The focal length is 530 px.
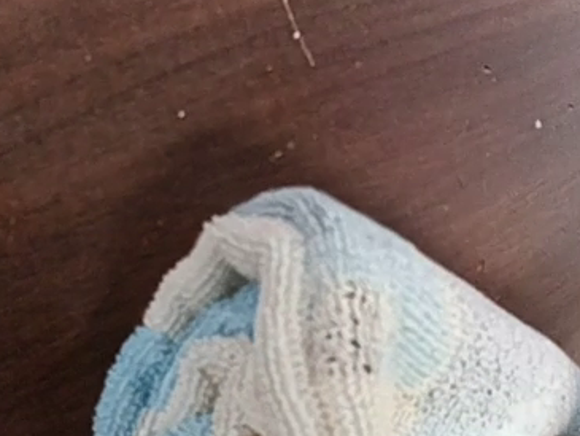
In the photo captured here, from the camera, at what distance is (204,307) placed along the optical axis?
0.092 m

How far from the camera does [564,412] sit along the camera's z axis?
0.124 meters

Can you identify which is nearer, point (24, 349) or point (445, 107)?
point (24, 349)

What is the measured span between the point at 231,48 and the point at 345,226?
0.052 meters

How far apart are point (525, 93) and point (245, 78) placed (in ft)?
0.319

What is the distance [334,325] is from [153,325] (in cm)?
3.4

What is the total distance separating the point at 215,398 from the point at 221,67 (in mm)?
70

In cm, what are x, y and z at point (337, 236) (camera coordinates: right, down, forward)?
(0.8, 0.3, 8.6)

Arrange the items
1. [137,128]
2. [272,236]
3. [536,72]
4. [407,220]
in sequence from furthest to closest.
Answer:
[536,72] → [407,220] → [137,128] → [272,236]

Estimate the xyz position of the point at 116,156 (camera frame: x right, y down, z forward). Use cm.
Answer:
(-3.5, -1.3, 10.3)

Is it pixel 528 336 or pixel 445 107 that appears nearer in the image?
pixel 528 336

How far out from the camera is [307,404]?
0.248 feet

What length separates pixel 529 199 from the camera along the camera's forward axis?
159 millimetres

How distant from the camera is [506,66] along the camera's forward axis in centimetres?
15.6

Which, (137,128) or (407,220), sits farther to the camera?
(407,220)

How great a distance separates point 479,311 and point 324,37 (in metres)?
0.073

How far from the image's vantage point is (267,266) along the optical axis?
0.081 meters

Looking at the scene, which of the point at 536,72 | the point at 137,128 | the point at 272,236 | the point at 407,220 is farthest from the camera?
the point at 536,72

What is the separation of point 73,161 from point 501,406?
10.2 centimetres

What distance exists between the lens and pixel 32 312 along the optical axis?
9.5cm

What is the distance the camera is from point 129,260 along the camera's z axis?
0.341 ft

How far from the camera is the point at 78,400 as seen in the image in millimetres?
98

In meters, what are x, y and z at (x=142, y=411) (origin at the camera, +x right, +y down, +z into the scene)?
(-0.026, 0.034, 0.088)
